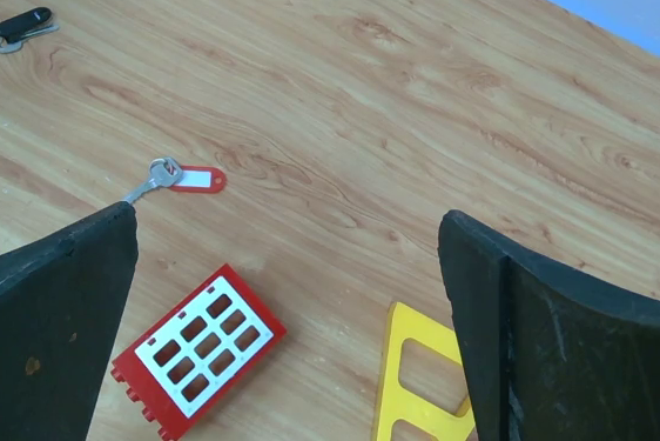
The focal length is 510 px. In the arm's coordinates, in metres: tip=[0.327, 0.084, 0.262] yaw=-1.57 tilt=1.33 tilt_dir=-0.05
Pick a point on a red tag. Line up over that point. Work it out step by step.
Red tag: at (203, 179)
Going straight down, the gripper lands at: (244, 319)
Offset right in the image ≈ -0.037 m
Offset up in the image ≈ 0.111 m
Image right, in the arm's axes = (cos(yaw), sin(yaw)) = (cos(-1.57), sin(-1.57)) = (0.001, -1.000)
Image up, in the arm's axes = (-sin(yaw), cos(yaw)) = (1.000, 0.001)
Move = offset right × image right + offset up × image up = -0.037 × (0.001, -1.000) + 0.111 × (1.000, 0.001) = (0.111, 0.037) m
Goal = tip + move = (0.327, 0.084) + (0.111, 0.037) = (0.438, 0.121) m
Length of the move = √(0.111² + 0.037²) = 0.117 m
Lined up before moving (within 0.02 m)? 0.117 ≥ 0.02, so no
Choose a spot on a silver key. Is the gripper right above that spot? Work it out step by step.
Silver key: at (165, 169)
Going straight down, the gripper lands at: (244, 319)
Offset right in the image ≈ -0.068 m
Offset up in the image ≈ 0.116 m
Image right, in the arm's axes = (cos(yaw), sin(yaw)) = (cos(-1.57), sin(-1.57)) = (0.001, -1.000)
Image up, in the arm's axes = (-sin(yaw), cos(yaw)) = (1.000, 0.001)
Move = offset right × image right + offset up × image up = -0.068 × (0.001, -1.000) + 0.116 × (1.000, 0.001) = (0.116, 0.068) m
Goal = tip + move = (0.327, 0.084) + (0.116, 0.068) = (0.443, 0.152) m
Length of the move = √(0.116² + 0.068²) = 0.134 m
Lined up (within 0.02 m)? 0.134 ≥ 0.02, so no
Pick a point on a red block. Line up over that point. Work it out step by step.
Red block: at (179, 367)
Going straight down, the gripper lands at: (244, 319)
Offset right in the image ≈ -0.040 m
Offset up in the image ≈ -0.031 m
Image right, in the arm's axes = (cos(yaw), sin(yaw)) = (cos(-1.57), sin(-1.57)) = (0.001, -1.000)
Image up, in the arm's axes = (-sin(yaw), cos(yaw)) = (1.000, 0.001)
Move = offset right × image right + offset up × image up = -0.040 × (0.001, -1.000) + (-0.031) × (1.000, 0.001) = (-0.031, 0.040) m
Goal = tip + move = (0.327, 0.084) + (-0.031, 0.040) = (0.296, 0.124) m
Length of the move = √((-0.031)² + 0.040²) = 0.051 m
Lined up before moving (within 0.02 m)? 0.051 ≥ 0.02, so no
